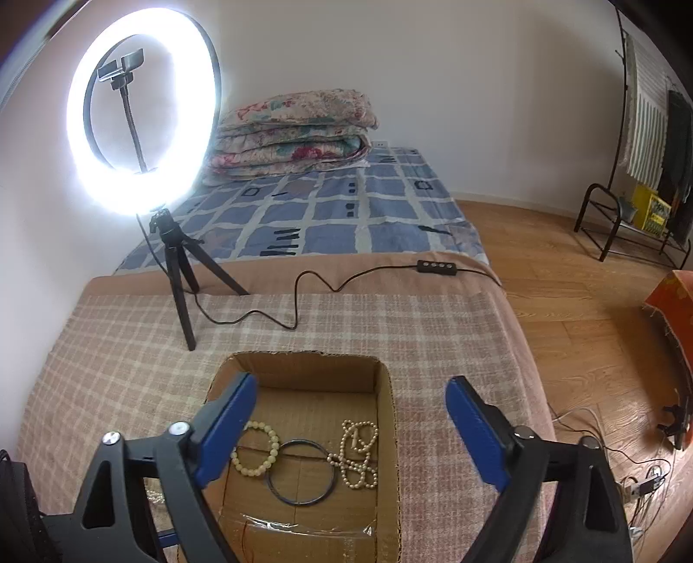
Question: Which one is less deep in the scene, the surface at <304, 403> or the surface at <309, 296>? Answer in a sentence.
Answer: The nearer to the camera, of the surface at <304, 403> and the surface at <309, 296>, is the surface at <304, 403>.

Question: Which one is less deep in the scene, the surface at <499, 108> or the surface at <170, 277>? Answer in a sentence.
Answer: The nearer to the camera, of the surface at <499, 108> and the surface at <170, 277>, is the surface at <170, 277>.

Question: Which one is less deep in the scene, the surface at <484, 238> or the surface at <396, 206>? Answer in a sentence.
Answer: The nearer to the camera, of the surface at <484, 238> and the surface at <396, 206>, is the surface at <396, 206>.

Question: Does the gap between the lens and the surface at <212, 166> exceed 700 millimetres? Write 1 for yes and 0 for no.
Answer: 1

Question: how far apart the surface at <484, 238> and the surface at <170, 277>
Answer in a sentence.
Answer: The actual distance between the surface at <484, 238> and the surface at <170, 277> is close to 1247 millimetres.

